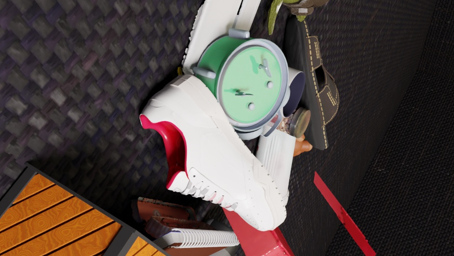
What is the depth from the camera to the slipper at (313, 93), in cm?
80.9
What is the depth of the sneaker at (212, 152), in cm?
54.0
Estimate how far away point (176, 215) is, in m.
0.618
